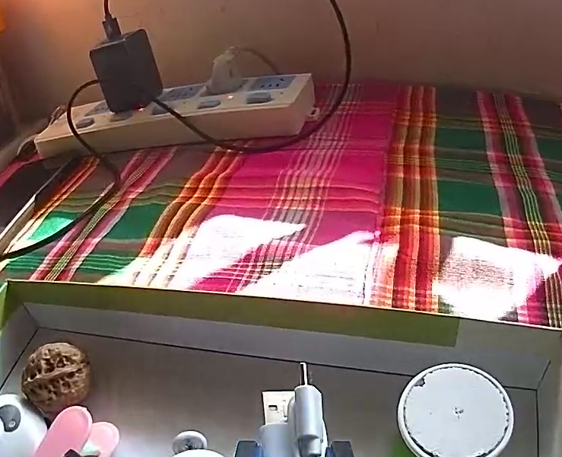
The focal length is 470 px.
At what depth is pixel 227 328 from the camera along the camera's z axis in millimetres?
176

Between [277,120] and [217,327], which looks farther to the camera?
[277,120]

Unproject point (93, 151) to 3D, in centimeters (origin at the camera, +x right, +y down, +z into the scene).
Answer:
(-15.9, -7.3, 38.1)

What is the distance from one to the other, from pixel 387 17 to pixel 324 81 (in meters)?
0.088

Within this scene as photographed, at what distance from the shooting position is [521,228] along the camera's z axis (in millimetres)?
230

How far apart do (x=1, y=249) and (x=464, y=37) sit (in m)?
0.407

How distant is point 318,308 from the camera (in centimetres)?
15.6

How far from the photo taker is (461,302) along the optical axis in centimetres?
19.3

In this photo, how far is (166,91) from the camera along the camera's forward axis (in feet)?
1.362

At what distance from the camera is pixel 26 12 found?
46.5 centimetres

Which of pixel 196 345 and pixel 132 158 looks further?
pixel 132 158

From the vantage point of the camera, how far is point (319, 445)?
111mm

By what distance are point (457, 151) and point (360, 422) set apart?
21.4cm

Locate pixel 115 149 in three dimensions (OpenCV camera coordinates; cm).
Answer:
(-14.1, -7.3, 38.6)

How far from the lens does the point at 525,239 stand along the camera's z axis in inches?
8.74

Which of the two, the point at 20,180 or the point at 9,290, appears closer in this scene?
the point at 9,290

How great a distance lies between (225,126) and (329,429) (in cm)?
25.5

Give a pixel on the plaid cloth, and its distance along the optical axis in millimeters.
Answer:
(482, 193), 260 millimeters
